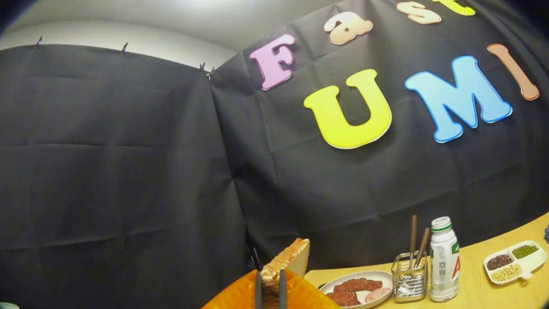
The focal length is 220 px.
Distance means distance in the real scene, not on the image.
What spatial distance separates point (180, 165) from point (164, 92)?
1.352ft

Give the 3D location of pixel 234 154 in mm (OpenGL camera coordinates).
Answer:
(-181, 4, -975)

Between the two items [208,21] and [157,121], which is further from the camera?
[208,21]

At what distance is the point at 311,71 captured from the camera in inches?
33.21

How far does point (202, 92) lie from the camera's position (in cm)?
103.3

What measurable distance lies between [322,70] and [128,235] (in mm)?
989

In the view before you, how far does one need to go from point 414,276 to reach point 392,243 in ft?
0.980

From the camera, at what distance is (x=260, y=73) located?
0.976 metres

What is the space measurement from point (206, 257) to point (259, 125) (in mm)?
651

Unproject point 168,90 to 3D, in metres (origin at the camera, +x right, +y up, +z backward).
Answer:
(-0.485, 0.357, -0.881)

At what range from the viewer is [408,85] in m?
0.611

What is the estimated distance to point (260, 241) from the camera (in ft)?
2.803

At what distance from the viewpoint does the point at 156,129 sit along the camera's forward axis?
0.768m

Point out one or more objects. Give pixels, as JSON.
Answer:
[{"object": "orange toaster", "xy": [240, 307]}, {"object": "desk", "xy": [475, 303]}, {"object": "bread slice", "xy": [288, 264]}]

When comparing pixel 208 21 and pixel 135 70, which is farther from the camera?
pixel 208 21

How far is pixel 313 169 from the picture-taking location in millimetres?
773

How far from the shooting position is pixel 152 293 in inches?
18.69

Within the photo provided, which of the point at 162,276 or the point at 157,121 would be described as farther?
the point at 157,121
